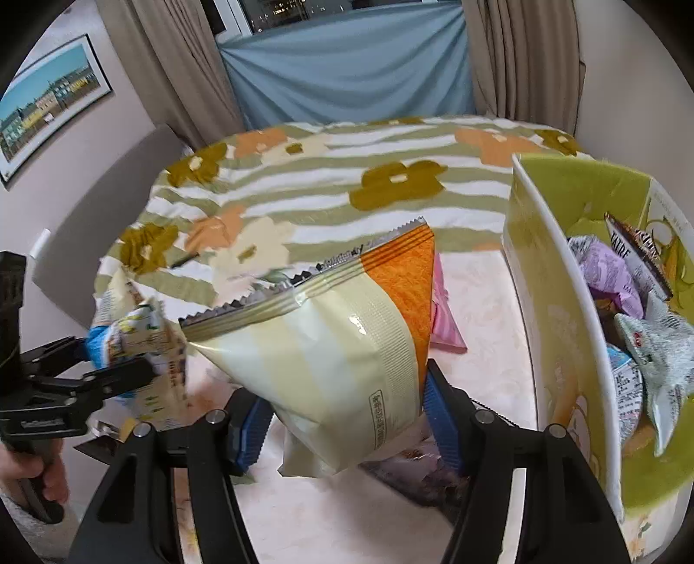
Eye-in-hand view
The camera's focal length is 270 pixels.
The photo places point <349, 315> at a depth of 83 mm.
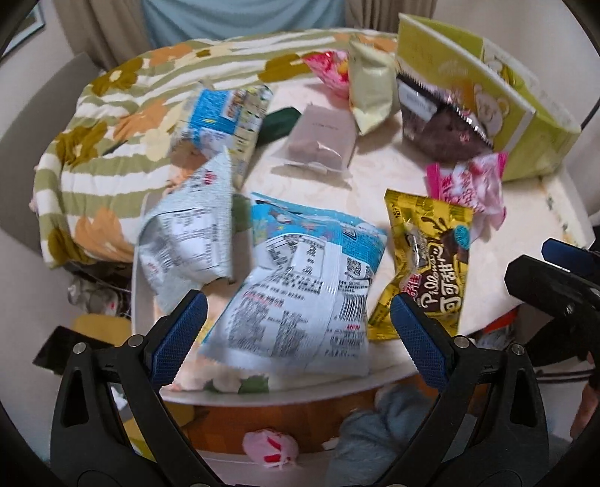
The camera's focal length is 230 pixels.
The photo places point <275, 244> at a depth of 144 mm.
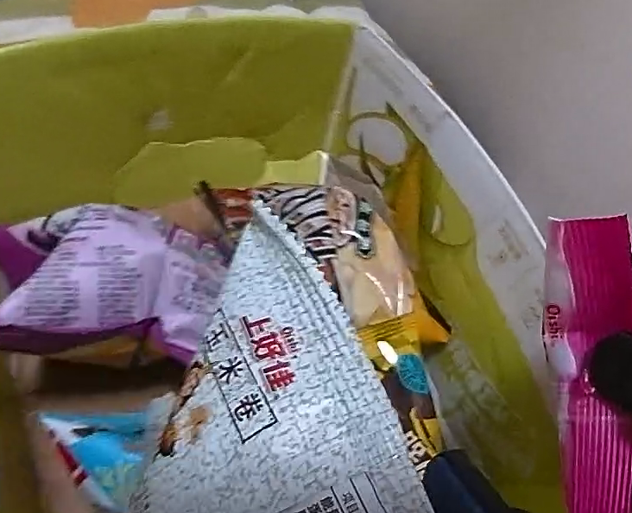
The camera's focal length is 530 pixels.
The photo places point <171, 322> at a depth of 208 mm.
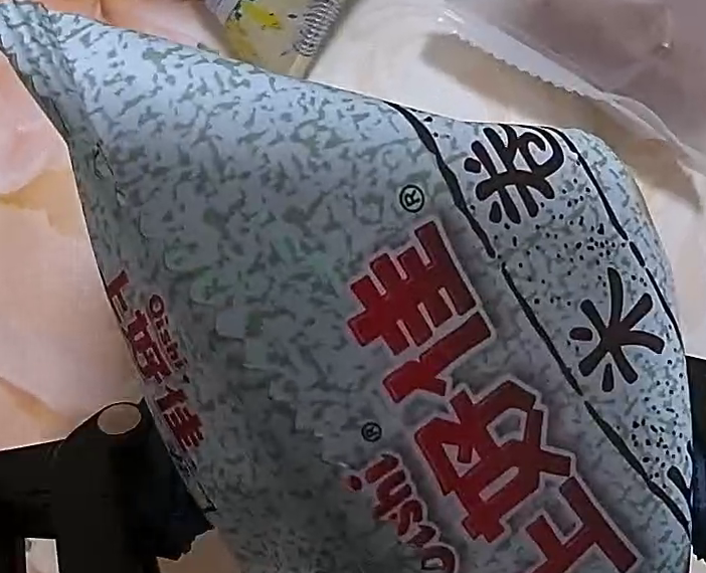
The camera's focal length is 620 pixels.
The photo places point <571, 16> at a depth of 118 mm.
